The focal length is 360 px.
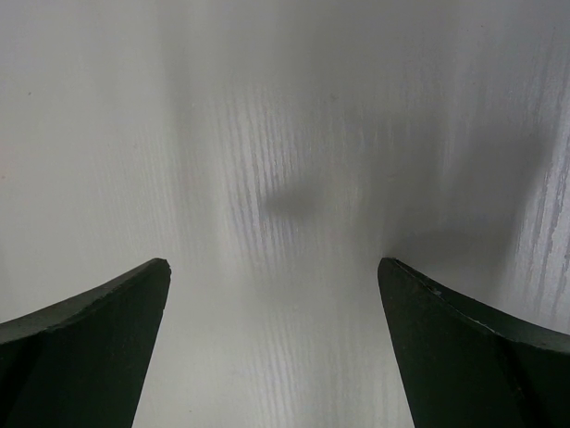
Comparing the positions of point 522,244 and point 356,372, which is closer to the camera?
point 522,244

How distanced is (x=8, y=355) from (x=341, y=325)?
132 mm

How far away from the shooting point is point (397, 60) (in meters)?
0.12

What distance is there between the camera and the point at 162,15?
0.16 metres

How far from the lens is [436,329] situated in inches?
3.83

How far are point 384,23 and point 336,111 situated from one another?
0.108 ft

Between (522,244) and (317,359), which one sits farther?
(317,359)

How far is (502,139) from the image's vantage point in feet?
0.38

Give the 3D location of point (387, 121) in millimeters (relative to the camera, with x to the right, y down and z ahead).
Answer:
(37, -33, 130)

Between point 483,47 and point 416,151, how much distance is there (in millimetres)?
37

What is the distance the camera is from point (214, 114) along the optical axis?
0.16 m

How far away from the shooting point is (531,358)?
61mm

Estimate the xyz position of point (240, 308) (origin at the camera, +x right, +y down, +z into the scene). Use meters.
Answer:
(-0.024, 0.050, 0.192)

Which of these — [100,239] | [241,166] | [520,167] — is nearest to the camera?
[520,167]

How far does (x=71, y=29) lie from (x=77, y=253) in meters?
0.14

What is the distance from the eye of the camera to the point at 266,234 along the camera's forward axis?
6.66 inches

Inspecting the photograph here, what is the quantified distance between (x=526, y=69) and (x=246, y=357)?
181 millimetres

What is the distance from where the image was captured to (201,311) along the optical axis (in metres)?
0.21

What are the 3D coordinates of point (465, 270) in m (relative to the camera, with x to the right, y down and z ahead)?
(0.067, 0.021, 0.134)

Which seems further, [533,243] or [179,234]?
[179,234]

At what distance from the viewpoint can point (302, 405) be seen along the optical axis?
0.641ft

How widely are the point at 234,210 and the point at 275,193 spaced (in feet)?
0.08

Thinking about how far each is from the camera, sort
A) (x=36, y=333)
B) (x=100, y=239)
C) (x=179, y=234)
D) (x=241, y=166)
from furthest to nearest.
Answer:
1. (x=100, y=239)
2. (x=179, y=234)
3. (x=241, y=166)
4. (x=36, y=333)
